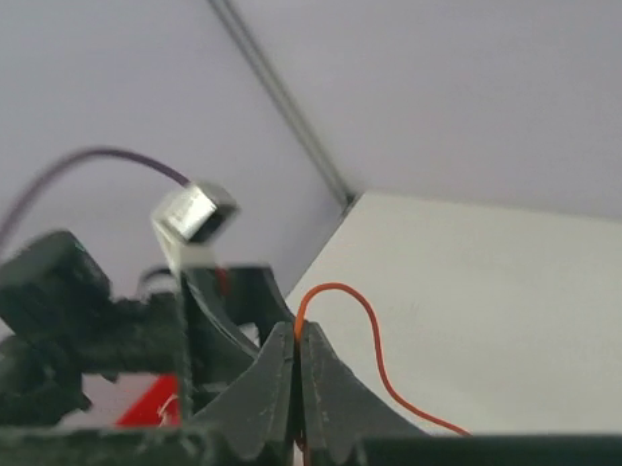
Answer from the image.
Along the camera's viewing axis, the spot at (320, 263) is 103.7 cm out.
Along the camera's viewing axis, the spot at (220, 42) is 90.9 cm out.
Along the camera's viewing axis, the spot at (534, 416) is 63.3 cm out.
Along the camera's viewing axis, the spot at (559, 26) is 59.7 cm out.
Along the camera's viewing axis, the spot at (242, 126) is 96.8 cm out.
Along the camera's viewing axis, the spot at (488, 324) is 75.6 cm out.
